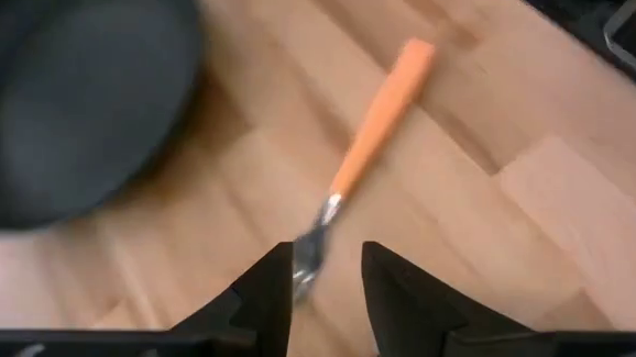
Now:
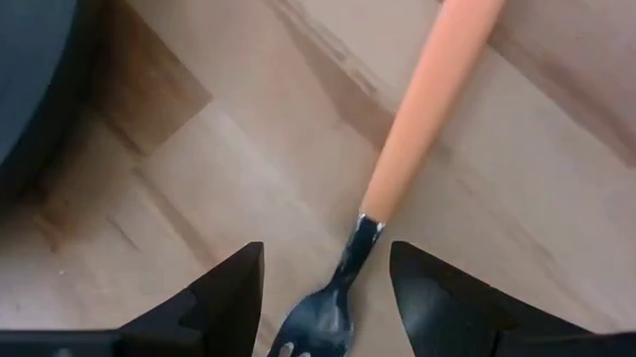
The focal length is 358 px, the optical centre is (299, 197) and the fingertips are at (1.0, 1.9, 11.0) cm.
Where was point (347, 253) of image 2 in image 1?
[320, 213]
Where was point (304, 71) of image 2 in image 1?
[307, 113]
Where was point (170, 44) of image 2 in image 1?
[235, 97]
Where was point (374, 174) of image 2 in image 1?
[340, 169]
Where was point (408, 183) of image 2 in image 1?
[356, 175]
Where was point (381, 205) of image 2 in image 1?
[343, 187]
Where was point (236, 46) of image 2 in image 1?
[271, 98]
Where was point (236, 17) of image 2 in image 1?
[272, 82]
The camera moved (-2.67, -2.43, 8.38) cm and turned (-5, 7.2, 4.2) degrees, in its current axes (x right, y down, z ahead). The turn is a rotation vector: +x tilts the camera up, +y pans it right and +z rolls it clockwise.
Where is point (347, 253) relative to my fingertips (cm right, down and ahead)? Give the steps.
Same point in image 1: (320, 213)
Lens distortion: small
With the camera's turn undone = (320, 213) rotated by (5, -7.2, -4.2) degrees = (275, 182)
Parallax in x = 275 - 347 = -72 px
Pixels from centre = 275 - 299 = -24 px
Depth = (focal length * move right - pixels from centre * move ahead) / parallax = (358 * (-2.67) - (-24) * 8.38) / (-72) = (-955.86 - (-201.12)) / (-72) = -754.74 / (-72) = 10.5 cm
Right of the camera = (x - centre x) * depth / focal length = (347 - 299) * 10.5 / 358 = 1.4 cm
Down from the camera = (y - centre y) * depth / focal length = (253 - 197) * 10.5 / 358 = 1.6 cm
Offset = (right, down, depth) - fingertips = (1.4, 1.6, 10.5) - (1.0, 1.9, 11.0) = (0.4, -0.3, -0.5) cm
Between the fingers? yes
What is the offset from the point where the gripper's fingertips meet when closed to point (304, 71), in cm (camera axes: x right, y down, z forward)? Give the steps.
Same point in image 1: (307, 113)
Lens distortion: small
With the camera's turn undone = (307, 113) rotated by (5, -7.2, -4.2) degrees = (254, 80)
Parallax in x = 254 - 304 = -50 px
Pixels from centre = 254 - 299 = -45 px
Depth = (focal length * move right - pixels from centre * move ahead) / parallax = (358 * (-2.67) - (-45) * 8.38) / (-50) = (-955.86 - (-377.1)) / (-50) = -578.76 / (-50) = 11.6 cm
Right of the camera = (x - centre x) * depth / focal length = (304 - 299) * 11.6 / 358 = 0.2 cm
Down from the camera = (y - centre y) * depth / focal length = (71 - 197) * 11.6 / 358 = -4.1 cm
Offset = (right, down, depth) - fingertips = (0.2, -4.1, 11.6) - (1.0, 1.9, 11.0) = (-0.8, -6.0, 0.6) cm
Between the fingers? no
